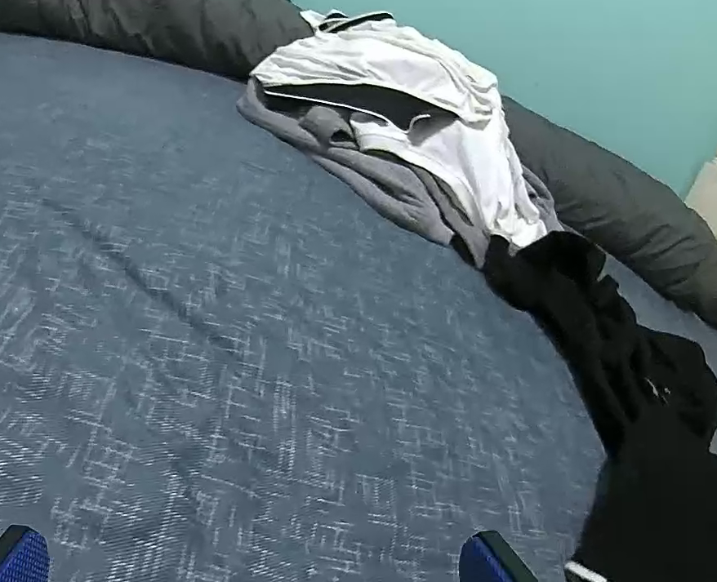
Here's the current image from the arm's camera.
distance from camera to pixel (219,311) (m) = 0.26
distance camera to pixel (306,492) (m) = 0.20
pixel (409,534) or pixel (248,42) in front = pixel (409,534)
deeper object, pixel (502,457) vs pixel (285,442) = pixel (502,457)
